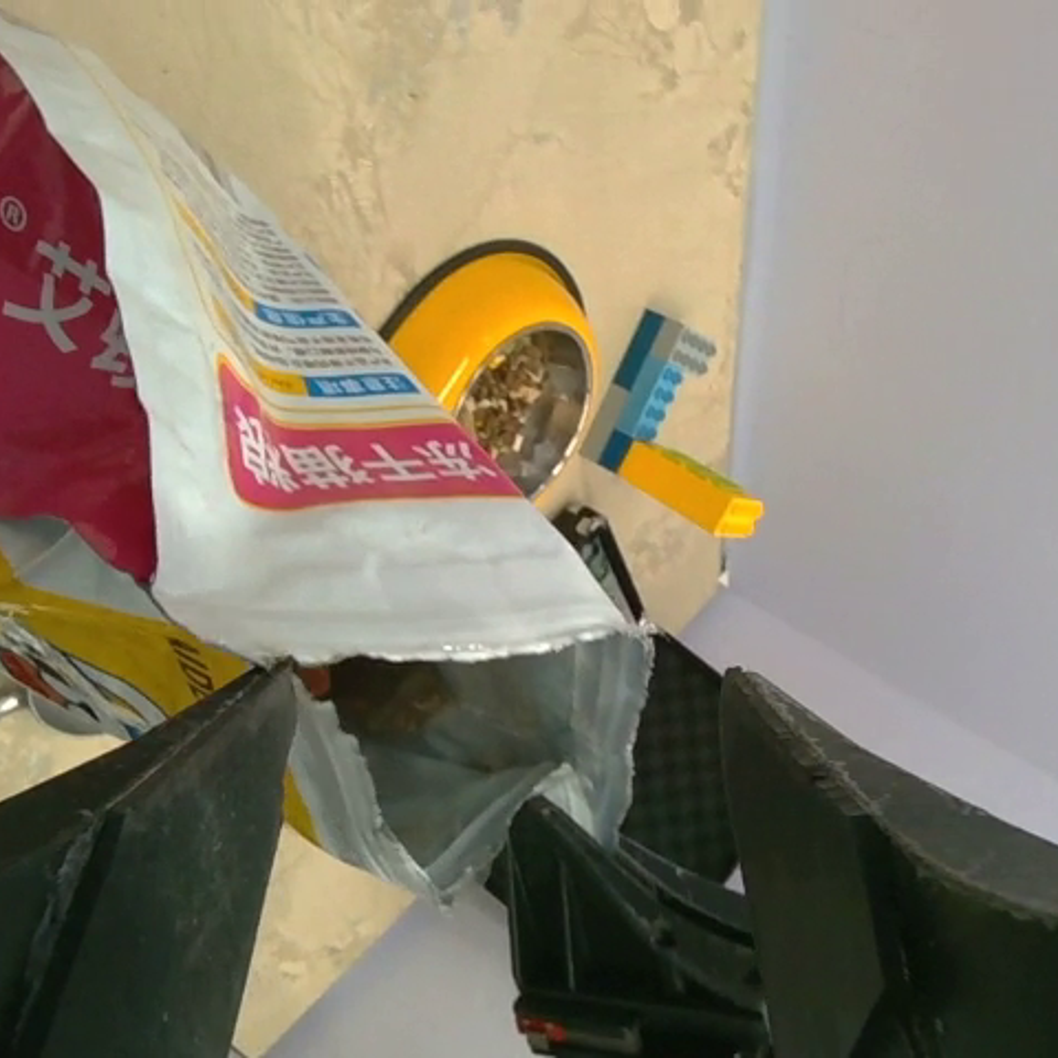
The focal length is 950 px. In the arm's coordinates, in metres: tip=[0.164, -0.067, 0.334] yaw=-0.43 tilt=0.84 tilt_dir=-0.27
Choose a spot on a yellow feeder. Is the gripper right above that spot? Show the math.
Yellow feeder: at (490, 307)
Spot straight below the gripper: (418, 629)
Gap right in the image: about 0.291 m
Gap up in the image: about -0.155 m, ignoring height (the point only appears above the landing spot because of the viewpoint)
Image right, in the arm's axes = (cos(yaw), sin(yaw)) = (cos(-0.43), sin(-0.43)) = (0.909, -0.417)
Image up, in the arm's axes = (-sin(yaw), cos(yaw)) = (0.417, 0.909)
Move = gap right * image right + gap up * image up = 0.291 * (0.909, -0.417) + (-0.155) * (0.417, 0.909) = (0.200, -0.262) m
New position = tip + move = (0.164, -0.067) + (0.200, -0.262) = (0.364, -0.329) m
Length of the move = sqrt(0.200^2 + (-0.262)^2) = 0.330 m
Lined up (within 0.02 m)? 0.330 >= 0.02, so no
